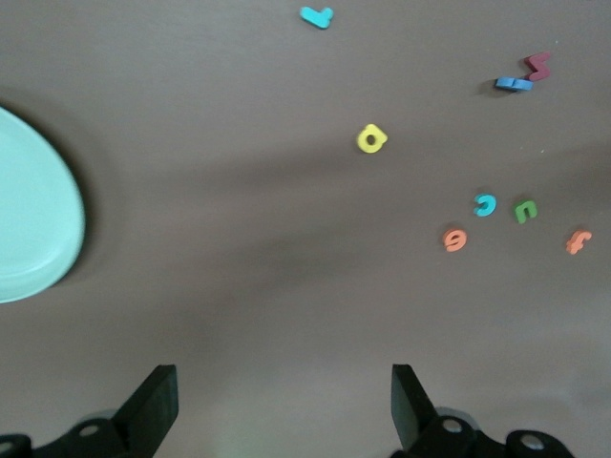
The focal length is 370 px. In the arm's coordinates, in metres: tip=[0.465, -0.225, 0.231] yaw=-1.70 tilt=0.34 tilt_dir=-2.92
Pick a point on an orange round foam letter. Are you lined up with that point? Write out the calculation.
Orange round foam letter: pixel (456, 238)
Where the gripper would land: (268, 201)
Gap right in the picture ≈ 0.212 m
Gap up in the picture ≈ -0.057 m
Picture right, in the arm's axes = (cos(yaw), sin(yaw)) = (cos(-1.70), sin(-1.70)) = (-0.129, -0.992)
Picture up, in the arm's axes = (-sin(yaw), cos(yaw)) = (0.992, -0.129)
Move = gap right × picture right + gap up × picture up = 0.212 × (-0.129, -0.992) + (-0.057) × (0.992, -0.129) = (-0.084, -0.203) m
Target = tip + move = (0.465, -0.225) + (-0.084, -0.203) = (0.381, -0.428) m
Length of the move = √((-0.084)² + (-0.203)²) = 0.220 m
Lined up (within 0.02 m)? 0.220 ≥ 0.02, so no
